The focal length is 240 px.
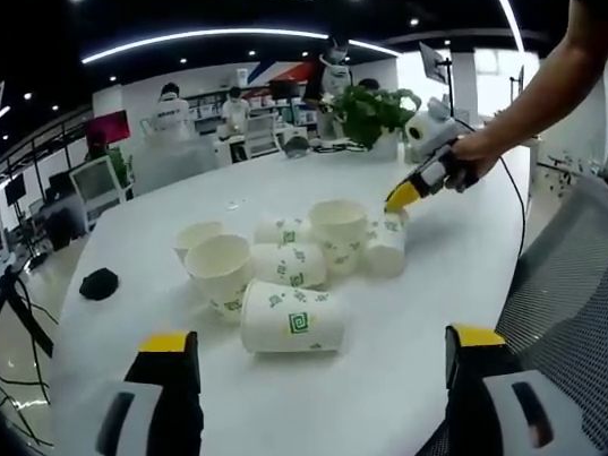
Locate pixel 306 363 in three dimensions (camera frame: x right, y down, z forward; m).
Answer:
(0.000, 0.131, 0.205)

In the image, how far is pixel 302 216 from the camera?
0.50m

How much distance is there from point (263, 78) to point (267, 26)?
6.401 ft

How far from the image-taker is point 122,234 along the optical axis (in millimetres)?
570

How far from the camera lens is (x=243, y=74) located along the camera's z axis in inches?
181.39

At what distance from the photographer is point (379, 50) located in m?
4.50

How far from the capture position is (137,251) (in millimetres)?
457

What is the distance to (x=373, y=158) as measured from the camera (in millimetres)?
901

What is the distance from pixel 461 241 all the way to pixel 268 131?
305.0 cm

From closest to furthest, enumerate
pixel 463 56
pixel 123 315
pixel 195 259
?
pixel 195 259, pixel 123 315, pixel 463 56

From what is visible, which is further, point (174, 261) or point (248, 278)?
point (174, 261)

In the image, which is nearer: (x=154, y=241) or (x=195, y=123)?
(x=154, y=241)

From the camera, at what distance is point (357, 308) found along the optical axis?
25.9 cm

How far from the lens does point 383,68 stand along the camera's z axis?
514.4 centimetres

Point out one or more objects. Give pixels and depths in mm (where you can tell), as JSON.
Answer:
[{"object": "potted plant", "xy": [370, 119], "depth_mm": 747}, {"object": "upright cup", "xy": [220, 269]}, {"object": "white table", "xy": [325, 424], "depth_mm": 146}, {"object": "grey mesh chair", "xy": [587, 290]}]

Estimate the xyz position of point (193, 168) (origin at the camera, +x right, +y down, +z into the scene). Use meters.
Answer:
(-0.560, -0.294, 1.086)

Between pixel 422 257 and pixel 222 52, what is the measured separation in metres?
5.59

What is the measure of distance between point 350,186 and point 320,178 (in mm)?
136
